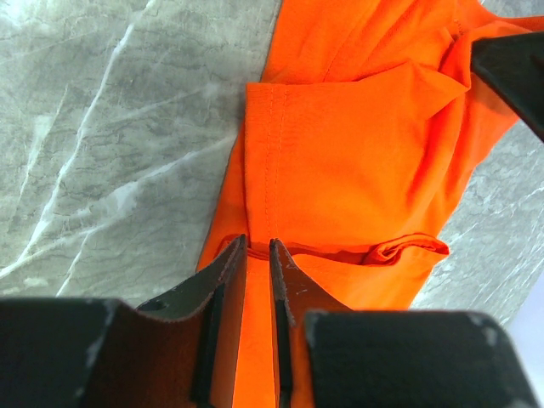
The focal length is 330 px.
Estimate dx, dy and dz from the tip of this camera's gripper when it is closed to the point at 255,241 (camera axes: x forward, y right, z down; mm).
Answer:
(48, -3, 3)

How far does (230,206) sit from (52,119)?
9.2cm

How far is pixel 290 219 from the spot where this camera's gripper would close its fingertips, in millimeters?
56

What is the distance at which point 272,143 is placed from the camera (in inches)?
6.70

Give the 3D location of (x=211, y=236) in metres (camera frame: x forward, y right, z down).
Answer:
(0.191, -0.034, 0.018)

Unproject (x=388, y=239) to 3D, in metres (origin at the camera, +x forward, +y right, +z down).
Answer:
(0.263, 0.093, 0.026)

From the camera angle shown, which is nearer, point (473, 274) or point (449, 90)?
point (449, 90)

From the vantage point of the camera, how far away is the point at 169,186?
16.8 centimetres

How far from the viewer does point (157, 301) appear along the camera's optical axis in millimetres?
79

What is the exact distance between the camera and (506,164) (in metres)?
0.348

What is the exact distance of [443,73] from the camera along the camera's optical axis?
21.3 centimetres

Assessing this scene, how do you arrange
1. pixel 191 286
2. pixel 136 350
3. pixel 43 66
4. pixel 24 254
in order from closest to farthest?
pixel 136 350, pixel 191 286, pixel 43 66, pixel 24 254

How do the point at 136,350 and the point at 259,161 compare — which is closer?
the point at 136,350

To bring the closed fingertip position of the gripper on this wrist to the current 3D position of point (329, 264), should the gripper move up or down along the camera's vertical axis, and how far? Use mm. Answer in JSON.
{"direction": "down", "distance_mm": 21}

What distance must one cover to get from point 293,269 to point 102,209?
102mm

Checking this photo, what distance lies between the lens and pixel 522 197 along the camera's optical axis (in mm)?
407

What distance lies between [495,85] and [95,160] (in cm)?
21.9

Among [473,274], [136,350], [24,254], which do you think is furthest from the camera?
[473,274]

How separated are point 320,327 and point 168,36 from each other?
14.6cm

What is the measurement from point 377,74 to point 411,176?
0.293 feet

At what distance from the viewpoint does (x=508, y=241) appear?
1.457 ft

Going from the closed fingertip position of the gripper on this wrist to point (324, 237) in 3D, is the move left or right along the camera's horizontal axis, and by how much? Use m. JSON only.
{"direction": "right", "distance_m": 0.042}

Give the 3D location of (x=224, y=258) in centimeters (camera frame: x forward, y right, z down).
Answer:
(11.5, -1.6, 1.8)

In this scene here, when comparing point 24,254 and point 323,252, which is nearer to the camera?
point 24,254

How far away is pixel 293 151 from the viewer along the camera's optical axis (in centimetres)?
17.9

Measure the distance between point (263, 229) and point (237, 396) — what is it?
0.454 feet

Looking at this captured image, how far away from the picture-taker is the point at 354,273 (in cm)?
23.7
